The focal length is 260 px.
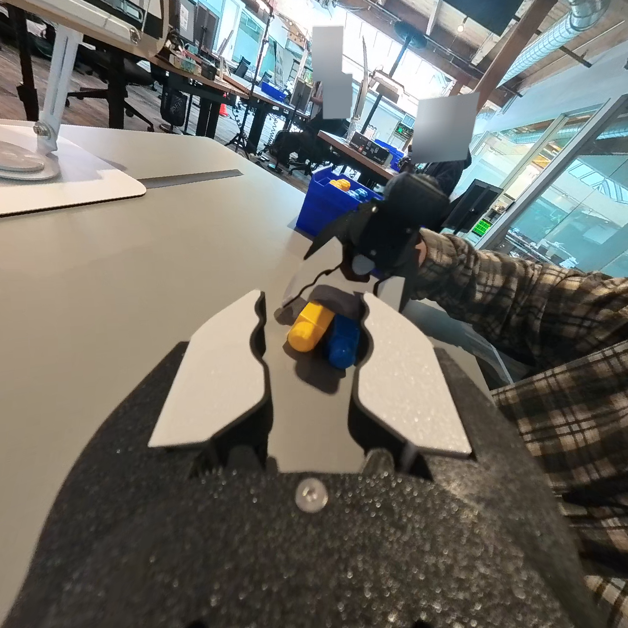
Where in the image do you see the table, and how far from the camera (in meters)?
(119, 288), 0.229 meters

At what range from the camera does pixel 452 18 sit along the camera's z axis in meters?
4.675

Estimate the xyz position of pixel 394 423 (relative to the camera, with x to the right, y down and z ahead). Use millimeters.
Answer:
(20, 28, 67)

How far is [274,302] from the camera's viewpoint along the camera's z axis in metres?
0.316

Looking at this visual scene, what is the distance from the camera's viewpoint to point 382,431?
0.218 ft

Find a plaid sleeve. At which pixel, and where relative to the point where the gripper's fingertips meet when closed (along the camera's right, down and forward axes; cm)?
(509,299), offset (28.5, -1.2, 23.9)

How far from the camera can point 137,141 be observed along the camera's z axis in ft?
1.579

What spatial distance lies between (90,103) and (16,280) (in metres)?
3.617

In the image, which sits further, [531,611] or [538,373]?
[538,373]

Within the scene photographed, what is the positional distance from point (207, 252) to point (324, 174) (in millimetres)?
384

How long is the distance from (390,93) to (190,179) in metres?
2.716

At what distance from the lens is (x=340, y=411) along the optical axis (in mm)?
241

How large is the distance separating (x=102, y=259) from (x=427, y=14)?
7.493 m

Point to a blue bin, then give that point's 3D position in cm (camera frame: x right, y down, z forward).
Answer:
[326,207], at (2.3, -19.9, 49.1)

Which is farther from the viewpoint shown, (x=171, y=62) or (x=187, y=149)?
(x=171, y=62)

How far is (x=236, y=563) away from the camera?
41mm

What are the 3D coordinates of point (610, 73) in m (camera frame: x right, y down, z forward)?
(3.506, -2.847, 3.119)

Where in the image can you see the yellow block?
[311, 326]

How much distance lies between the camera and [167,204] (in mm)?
368

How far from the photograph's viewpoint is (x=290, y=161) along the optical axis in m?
4.418

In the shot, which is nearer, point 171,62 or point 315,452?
point 315,452
